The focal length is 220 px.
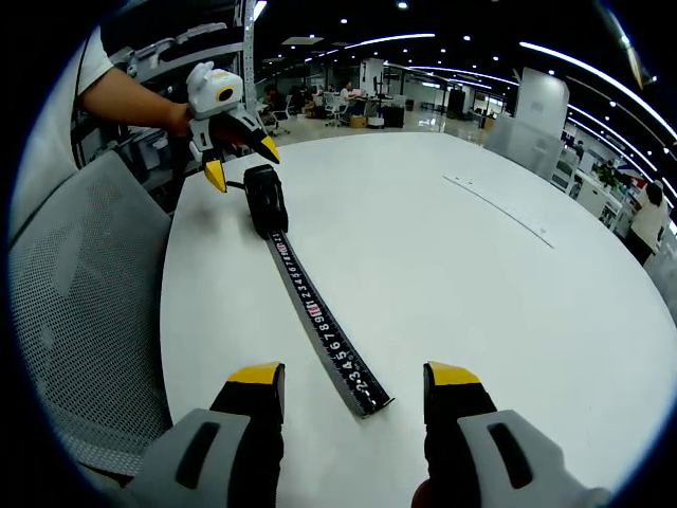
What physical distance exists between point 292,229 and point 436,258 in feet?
0.648

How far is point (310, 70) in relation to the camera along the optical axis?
14.702 feet

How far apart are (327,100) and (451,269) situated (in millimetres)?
5482

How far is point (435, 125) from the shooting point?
4275 mm

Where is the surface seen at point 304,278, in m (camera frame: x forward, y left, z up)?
(0.225, 0.044, -0.020)

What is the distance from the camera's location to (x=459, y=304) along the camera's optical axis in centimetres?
21.7

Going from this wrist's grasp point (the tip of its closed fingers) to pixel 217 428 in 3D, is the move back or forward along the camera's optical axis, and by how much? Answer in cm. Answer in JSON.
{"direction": "back", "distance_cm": 7.8}

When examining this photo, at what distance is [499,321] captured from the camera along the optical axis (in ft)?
0.649

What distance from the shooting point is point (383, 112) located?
403.0 centimetres

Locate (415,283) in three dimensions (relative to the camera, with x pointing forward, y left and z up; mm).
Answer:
(238, -74, -26)

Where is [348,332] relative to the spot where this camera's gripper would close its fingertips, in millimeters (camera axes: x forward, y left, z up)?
(69, 3, -4)

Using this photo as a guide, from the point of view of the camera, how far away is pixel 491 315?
8.01 inches

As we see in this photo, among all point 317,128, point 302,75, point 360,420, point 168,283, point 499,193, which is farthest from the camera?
point 302,75

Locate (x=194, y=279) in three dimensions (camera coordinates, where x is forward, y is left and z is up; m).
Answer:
(0.232, 0.192, -0.026)

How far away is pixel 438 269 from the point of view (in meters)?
0.254

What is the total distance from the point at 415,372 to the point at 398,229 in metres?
0.199

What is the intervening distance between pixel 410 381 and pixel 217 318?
193mm

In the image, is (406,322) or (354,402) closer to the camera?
(354,402)

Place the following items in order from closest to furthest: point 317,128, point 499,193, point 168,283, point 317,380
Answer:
1. point 317,380
2. point 168,283
3. point 499,193
4. point 317,128

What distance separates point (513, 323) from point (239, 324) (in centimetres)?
29.1

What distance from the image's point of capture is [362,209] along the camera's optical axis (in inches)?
13.72

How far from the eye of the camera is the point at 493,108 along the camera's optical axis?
13.667 ft

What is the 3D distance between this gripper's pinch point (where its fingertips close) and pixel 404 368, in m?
0.069

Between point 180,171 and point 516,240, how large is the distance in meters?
1.266

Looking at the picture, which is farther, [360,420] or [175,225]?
[175,225]

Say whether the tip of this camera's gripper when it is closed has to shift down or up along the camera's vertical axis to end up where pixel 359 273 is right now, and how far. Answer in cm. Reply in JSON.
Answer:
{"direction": "up", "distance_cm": 4.6}
